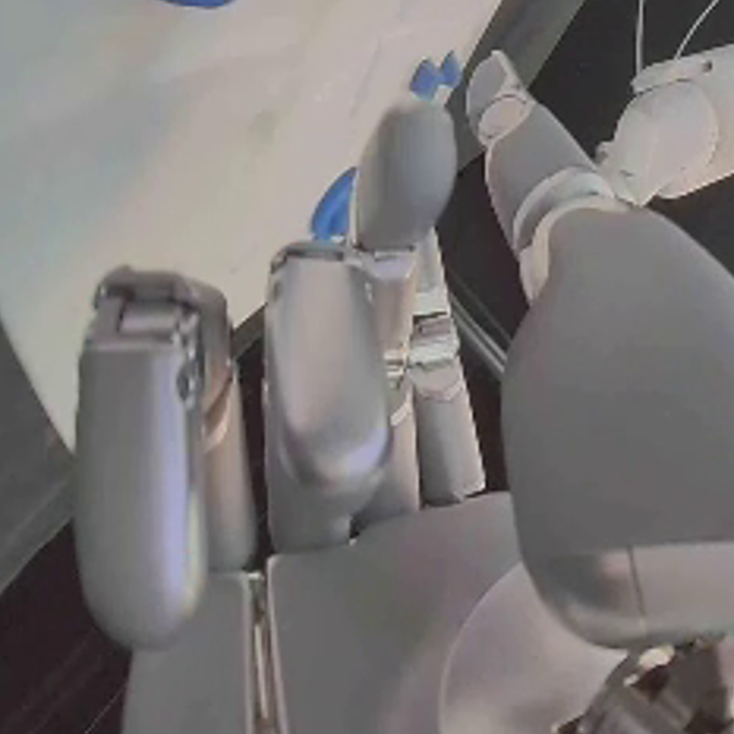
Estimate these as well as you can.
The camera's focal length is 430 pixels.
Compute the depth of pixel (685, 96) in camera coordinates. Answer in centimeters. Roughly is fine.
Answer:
It's 27 centimeters away.
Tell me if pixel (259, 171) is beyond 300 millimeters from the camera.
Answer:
No
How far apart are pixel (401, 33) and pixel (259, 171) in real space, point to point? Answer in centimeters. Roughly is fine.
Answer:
It's about 11 centimeters.
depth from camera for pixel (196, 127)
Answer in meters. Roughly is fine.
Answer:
Depth: 0.17 meters.
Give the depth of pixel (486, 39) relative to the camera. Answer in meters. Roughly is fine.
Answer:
0.35 meters.
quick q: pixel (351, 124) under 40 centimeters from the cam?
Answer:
Yes
